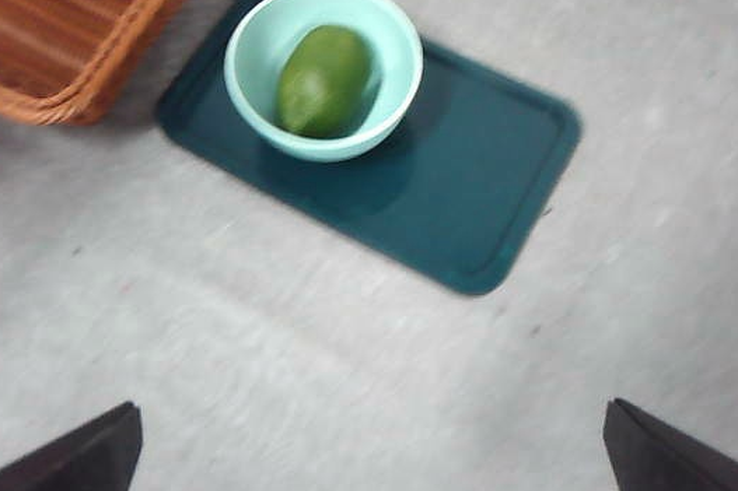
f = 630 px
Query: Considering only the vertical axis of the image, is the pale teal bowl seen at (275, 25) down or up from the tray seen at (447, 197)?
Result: up
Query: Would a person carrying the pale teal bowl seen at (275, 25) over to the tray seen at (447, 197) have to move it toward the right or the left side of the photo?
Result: right
